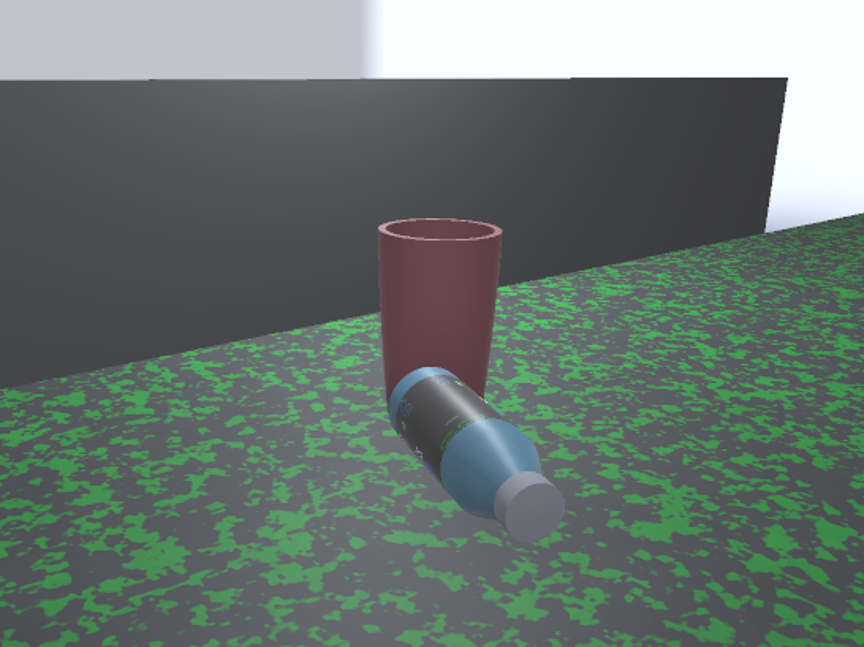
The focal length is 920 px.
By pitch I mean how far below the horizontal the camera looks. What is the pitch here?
about 16°
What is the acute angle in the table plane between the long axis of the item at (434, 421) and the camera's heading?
about 21°
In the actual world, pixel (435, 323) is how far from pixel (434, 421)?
about 3.4 inches
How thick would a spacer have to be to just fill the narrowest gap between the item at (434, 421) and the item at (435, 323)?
about 0.6 inches
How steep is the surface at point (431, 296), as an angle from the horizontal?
about 88°
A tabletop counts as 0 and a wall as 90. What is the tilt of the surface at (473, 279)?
about 88°
